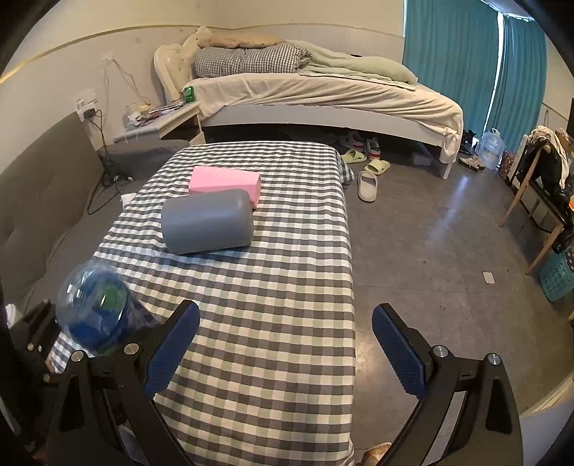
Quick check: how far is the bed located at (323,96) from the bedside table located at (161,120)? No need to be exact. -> around 938 millimetres
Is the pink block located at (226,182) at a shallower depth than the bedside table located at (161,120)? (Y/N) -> Y
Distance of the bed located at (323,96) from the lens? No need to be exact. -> around 1122 millimetres
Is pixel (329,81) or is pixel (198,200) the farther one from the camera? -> pixel (329,81)
